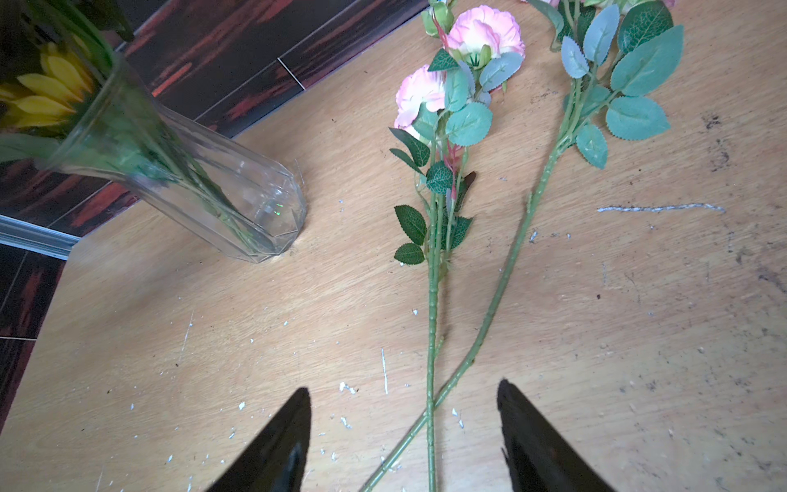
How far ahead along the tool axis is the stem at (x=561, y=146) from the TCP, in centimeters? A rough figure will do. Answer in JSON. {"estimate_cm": 16}
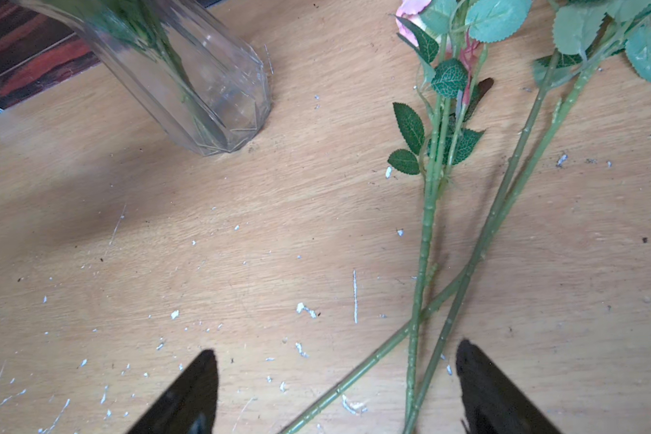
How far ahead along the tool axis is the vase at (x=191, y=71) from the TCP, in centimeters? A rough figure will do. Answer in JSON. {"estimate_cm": 21}
